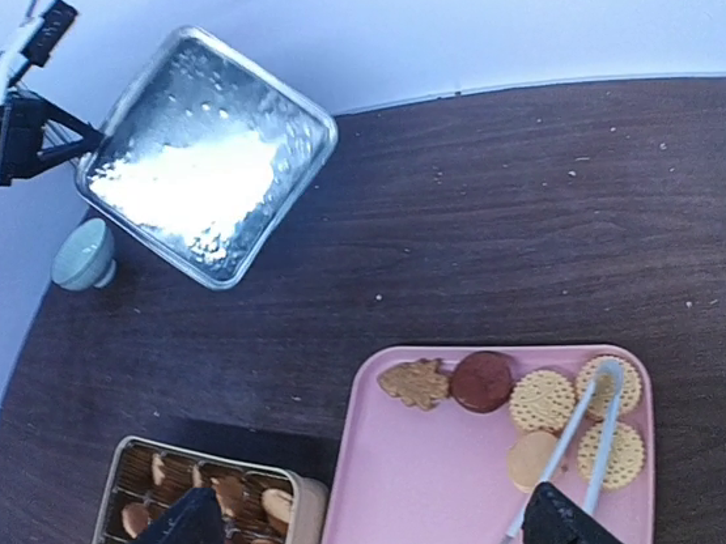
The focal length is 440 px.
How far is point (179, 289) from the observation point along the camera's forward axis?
0.489m

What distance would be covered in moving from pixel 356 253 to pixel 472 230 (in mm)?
113

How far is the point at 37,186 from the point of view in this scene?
0.650 m

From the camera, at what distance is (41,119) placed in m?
0.261

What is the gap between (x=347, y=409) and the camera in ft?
1.114

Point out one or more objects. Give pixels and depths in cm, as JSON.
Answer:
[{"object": "tray", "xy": [436, 488], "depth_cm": 27.9}, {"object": "tan cookies", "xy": [599, 403], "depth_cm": 26.3}]

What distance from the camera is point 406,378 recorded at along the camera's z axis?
32.4 centimetres

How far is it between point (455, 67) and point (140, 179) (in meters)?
0.396

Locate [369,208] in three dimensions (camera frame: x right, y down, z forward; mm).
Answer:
(7, -66, 457)

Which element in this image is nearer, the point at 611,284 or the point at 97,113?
the point at 611,284

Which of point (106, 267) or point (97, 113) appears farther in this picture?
point (97, 113)

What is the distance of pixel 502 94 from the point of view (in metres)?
0.498

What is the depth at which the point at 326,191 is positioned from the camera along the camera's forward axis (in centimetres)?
49.5

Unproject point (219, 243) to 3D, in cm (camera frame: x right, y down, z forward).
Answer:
(-12.8, -2.5, 38.2)

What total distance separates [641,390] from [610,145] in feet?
0.865

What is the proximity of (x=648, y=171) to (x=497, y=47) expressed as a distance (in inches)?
9.44

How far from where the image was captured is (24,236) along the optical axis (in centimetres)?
61.9

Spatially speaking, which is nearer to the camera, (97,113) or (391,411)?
(391,411)
